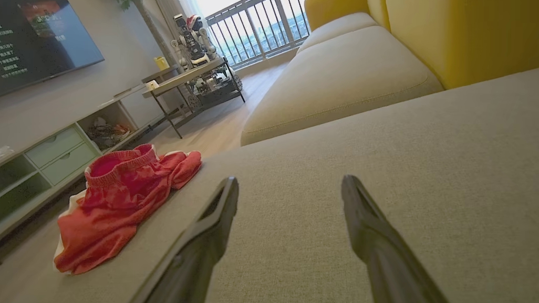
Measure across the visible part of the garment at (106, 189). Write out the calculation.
Physical size ≈ 12.5 cm
Edges: (86, 169), (140, 223)
Size in the image = sqrt((140 - 86)^2 + (223 - 169)^2) = 76 px
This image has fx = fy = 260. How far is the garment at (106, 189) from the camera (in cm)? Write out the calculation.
Depth = focal length * physical size / size in the image = 260 * 12.5 / 76 = 42.8 cm
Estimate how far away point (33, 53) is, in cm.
216.7
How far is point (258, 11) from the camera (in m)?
3.854
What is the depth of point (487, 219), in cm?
20.8
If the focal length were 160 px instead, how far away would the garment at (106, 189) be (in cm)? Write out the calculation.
Depth = focal length * physical size / size in the image = 160 * 12.5 / 76 = 26.3 cm
